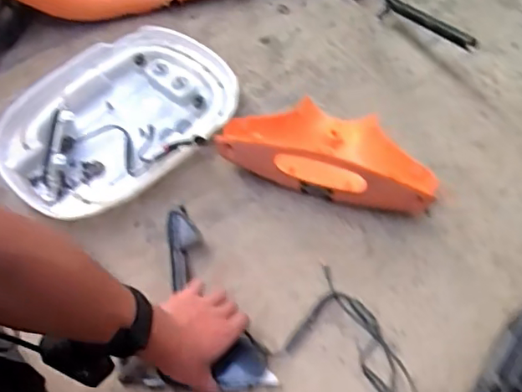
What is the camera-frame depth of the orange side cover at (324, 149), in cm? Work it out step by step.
Opposite edges: (213, 136), (437, 196)
Physical span across the view ≈ 32.5 cm
Span in pixels = √((437 - 213)² + (196 - 136)²) = 232 px
Focal length ≈ 540 px
Distance = focal length · physical span / span in pixels = 540 · 32.5 / 232 = 75.6 cm
